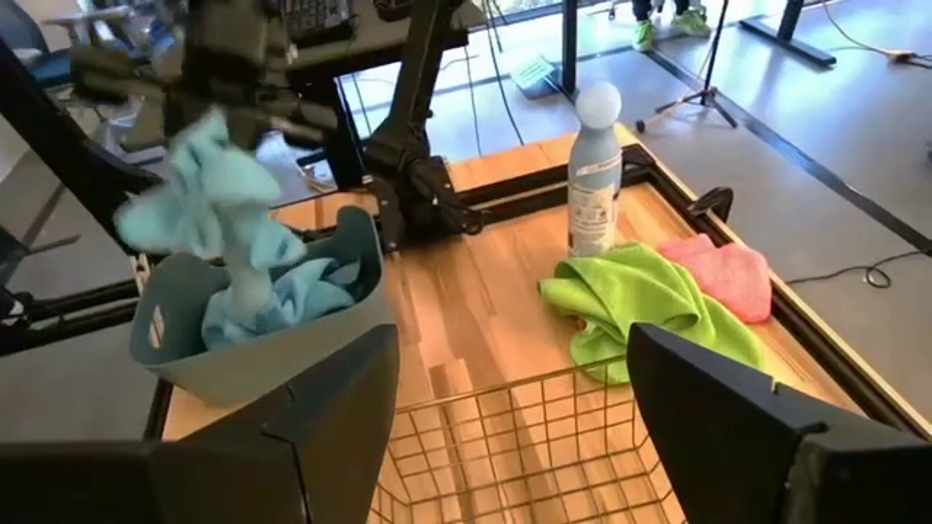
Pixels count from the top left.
If this photo were rotated a quarter turn clockwise, which part would the green microfiber towel at pixel column 622, row 288 end up in, top or bottom?
Bottom
Splitting the image down the middle, would the right piece hold less or more of the blue towel at pixel column 198, row 216 than the left piece?
Less
